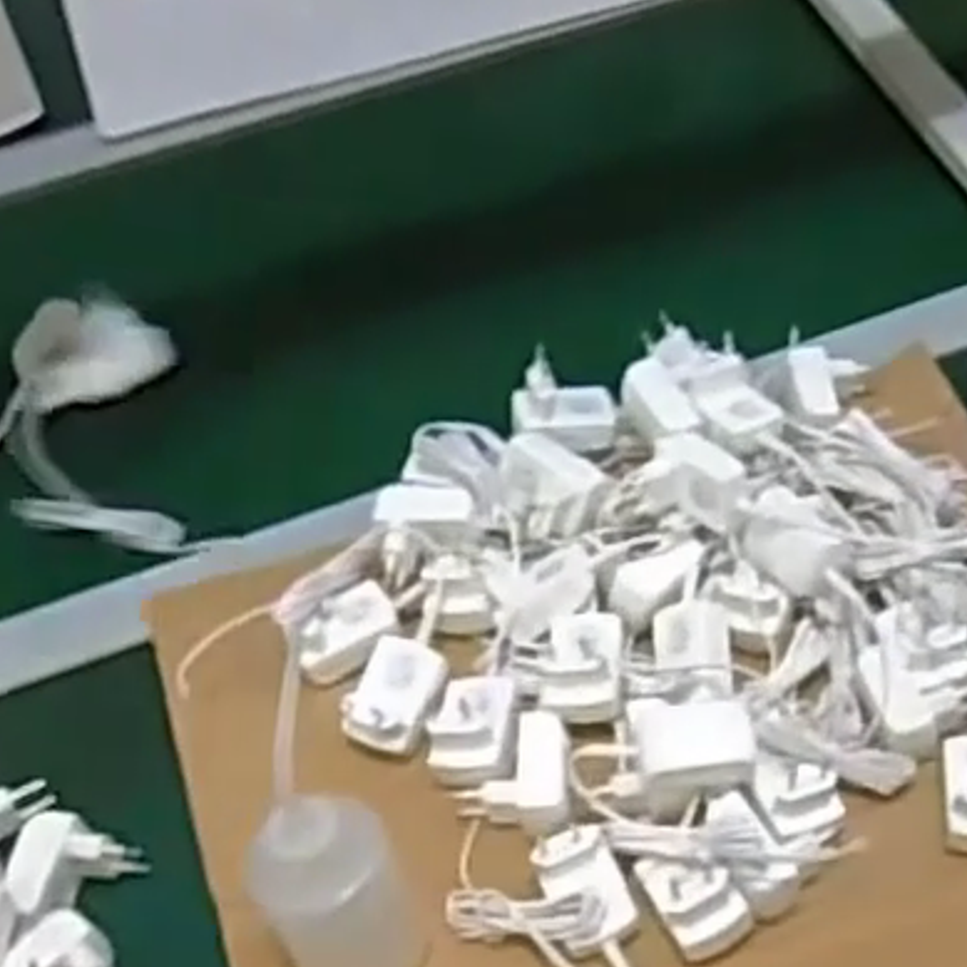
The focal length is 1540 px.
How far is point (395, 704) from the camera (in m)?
0.828
